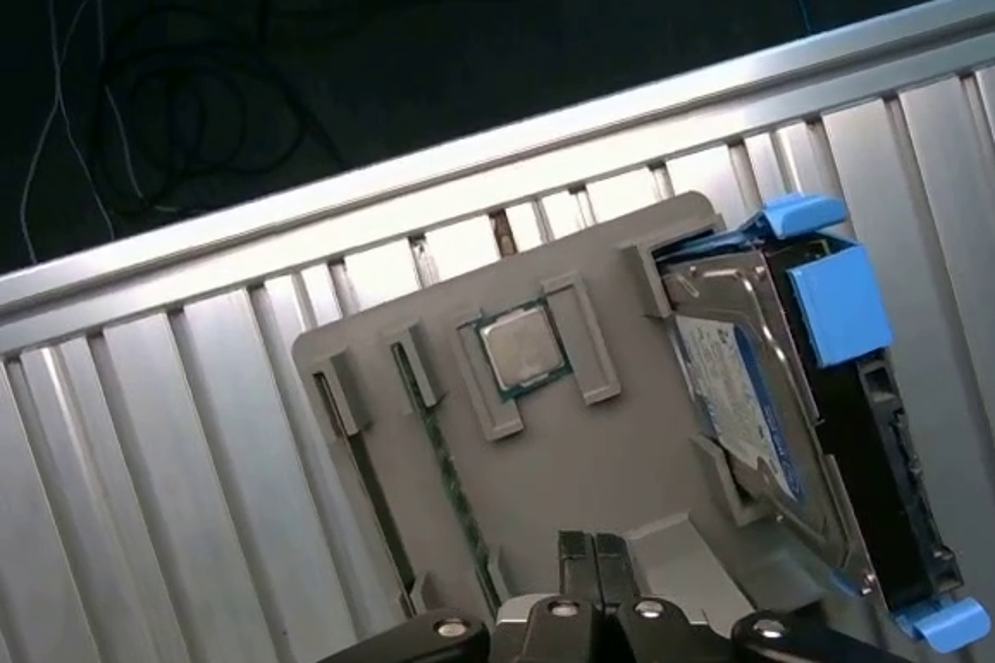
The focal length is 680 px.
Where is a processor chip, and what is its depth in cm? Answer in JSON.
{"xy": [522, 346], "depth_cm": 30.6}
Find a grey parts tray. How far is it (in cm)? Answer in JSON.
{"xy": [506, 407], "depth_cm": 30.6}
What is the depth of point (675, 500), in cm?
31.9
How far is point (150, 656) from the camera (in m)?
0.319
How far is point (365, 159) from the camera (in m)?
1.110
